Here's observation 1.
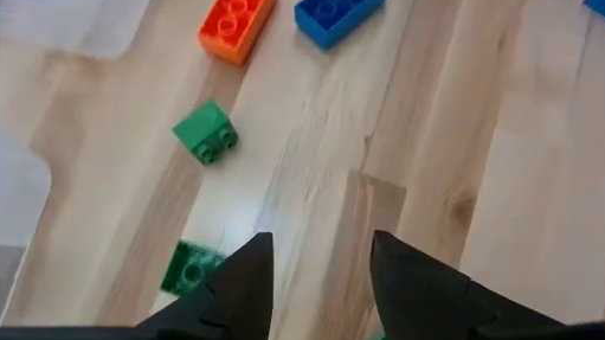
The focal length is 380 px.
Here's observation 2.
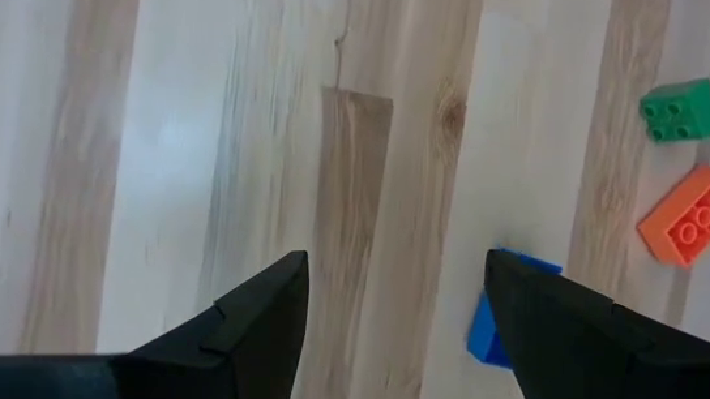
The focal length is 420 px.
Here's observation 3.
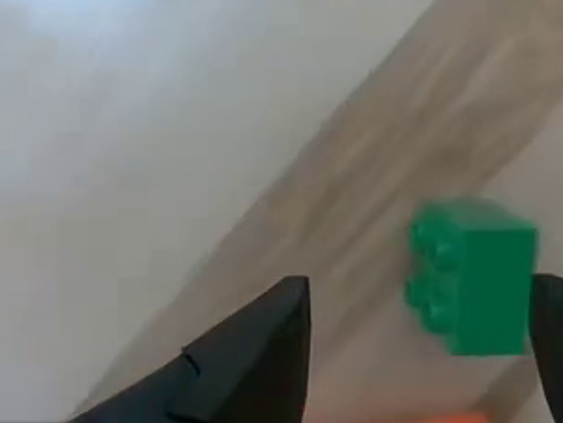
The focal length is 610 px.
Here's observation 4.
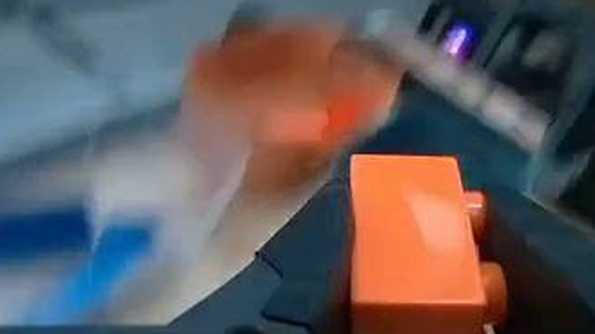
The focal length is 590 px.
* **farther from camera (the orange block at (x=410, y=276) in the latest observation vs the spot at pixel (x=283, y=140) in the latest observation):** the spot at pixel (x=283, y=140) in the latest observation
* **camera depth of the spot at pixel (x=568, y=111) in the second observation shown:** 26 centimetres
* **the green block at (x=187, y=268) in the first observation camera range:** 22 centimetres
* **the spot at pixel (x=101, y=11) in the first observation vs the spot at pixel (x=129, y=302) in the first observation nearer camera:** the spot at pixel (x=129, y=302) in the first observation
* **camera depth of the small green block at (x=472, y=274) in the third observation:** 14 centimetres
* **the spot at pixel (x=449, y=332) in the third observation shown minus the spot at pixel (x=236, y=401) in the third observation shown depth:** 8 centimetres
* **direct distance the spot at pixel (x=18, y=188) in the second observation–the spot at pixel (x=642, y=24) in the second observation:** 36 centimetres
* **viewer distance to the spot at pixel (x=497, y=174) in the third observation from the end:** 25 centimetres
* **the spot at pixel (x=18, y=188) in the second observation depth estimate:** 19 centimetres
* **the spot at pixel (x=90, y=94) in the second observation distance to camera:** 19 centimetres
